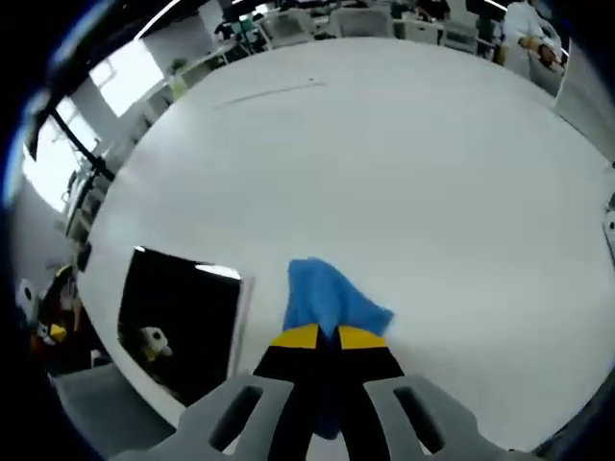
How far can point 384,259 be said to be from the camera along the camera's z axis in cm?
15.3

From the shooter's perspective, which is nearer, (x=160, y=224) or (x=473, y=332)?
(x=473, y=332)

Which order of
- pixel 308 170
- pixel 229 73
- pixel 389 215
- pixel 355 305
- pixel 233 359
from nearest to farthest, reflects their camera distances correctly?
pixel 355 305
pixel 233 359
pixel 389 215
pixel 308 170
pixel 229 73

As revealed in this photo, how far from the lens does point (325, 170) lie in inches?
8.10

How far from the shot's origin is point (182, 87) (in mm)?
2317

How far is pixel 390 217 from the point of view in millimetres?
168

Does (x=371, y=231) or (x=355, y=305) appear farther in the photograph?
(x=371, y=231)

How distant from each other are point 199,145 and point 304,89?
0.223 metres

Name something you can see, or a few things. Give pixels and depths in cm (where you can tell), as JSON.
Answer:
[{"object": "blue cloth", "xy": [327, 298], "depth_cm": 10.8}, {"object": "mirror", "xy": [183, 322]}]

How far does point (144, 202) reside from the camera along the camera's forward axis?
271mm

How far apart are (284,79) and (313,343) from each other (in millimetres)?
512

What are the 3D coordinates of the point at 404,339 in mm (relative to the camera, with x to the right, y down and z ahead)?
(63, 77, 124)

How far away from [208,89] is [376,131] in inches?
27.02

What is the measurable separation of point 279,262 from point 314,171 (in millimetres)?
103

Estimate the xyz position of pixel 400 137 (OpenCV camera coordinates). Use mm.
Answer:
(100, -117, 211)

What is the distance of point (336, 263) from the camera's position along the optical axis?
6.26 inches

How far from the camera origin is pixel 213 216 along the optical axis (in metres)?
0.209

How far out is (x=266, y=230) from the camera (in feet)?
0.608
